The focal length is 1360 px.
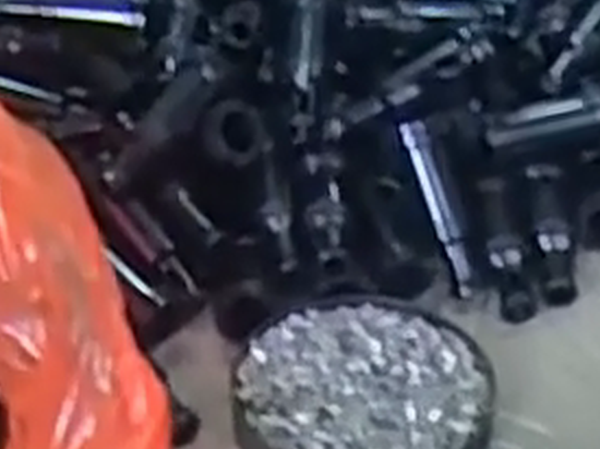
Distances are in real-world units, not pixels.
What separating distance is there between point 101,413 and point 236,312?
91 millimetres

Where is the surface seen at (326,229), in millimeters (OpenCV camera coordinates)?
(9, 2, 492)

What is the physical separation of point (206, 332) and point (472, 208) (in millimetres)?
113

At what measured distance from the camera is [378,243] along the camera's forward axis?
1.680 feet

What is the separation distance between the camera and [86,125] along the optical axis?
53.8 cm

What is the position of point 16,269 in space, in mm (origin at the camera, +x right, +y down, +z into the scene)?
(-92, 14, 434)

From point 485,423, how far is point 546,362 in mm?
49

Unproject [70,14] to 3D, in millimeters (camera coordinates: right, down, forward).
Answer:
(-93, -85, 547)

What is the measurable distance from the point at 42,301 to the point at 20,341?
0.062 ft

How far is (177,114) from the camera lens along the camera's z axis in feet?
1.649

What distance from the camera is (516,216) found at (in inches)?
20.71

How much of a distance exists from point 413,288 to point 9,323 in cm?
15.1

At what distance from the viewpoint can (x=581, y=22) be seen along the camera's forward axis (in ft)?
1.861

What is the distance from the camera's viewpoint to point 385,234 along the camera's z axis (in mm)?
511

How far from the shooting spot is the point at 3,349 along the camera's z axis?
44.0 centimetres

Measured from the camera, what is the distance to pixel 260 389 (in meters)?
0.454

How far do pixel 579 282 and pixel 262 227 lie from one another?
0.119 m

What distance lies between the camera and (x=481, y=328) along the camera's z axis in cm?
49.5
